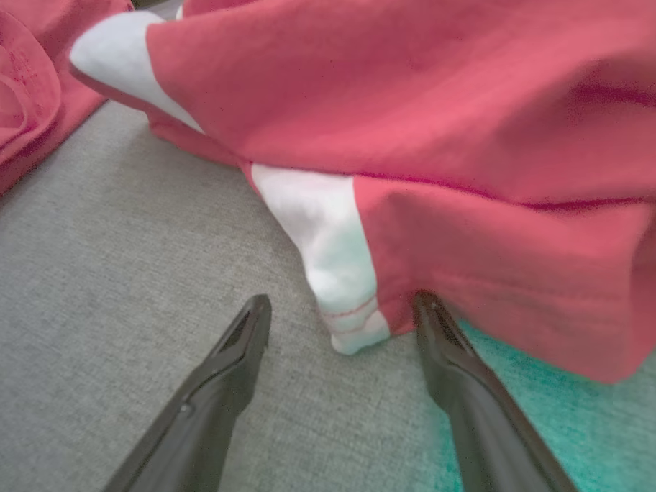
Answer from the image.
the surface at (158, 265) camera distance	12.9 centimeters
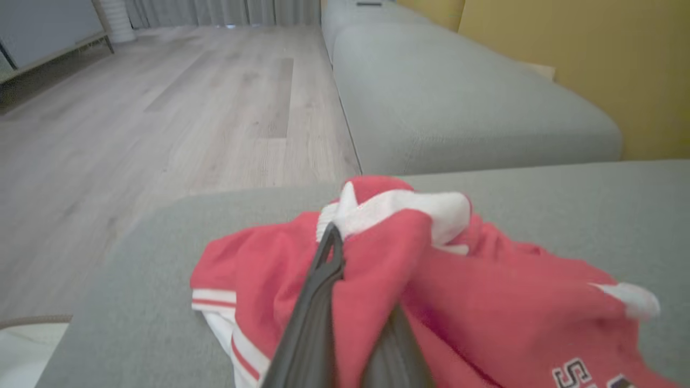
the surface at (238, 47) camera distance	218.8 centimeters
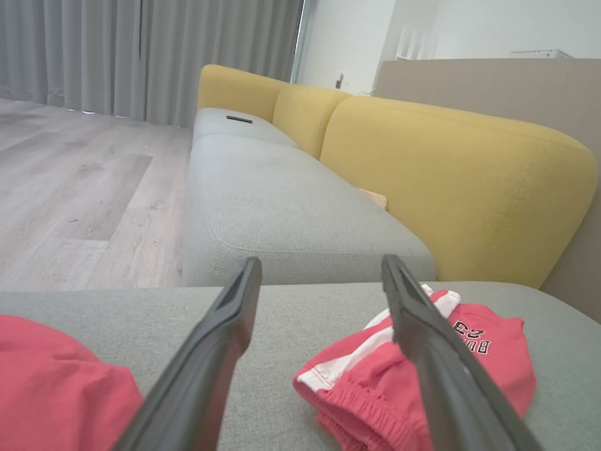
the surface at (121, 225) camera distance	119.2 centimeters
